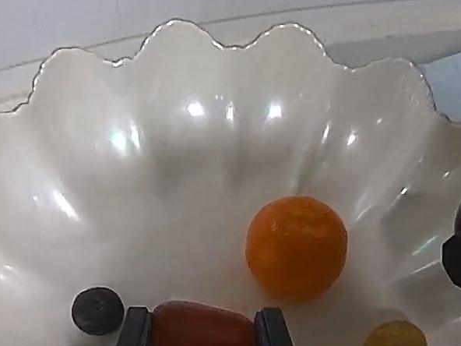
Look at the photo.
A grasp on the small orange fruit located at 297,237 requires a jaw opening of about 4 centimetres.
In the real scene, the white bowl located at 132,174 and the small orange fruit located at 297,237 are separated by 9 centimetres, point to point.
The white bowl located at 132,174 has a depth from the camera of 24 centimetres.
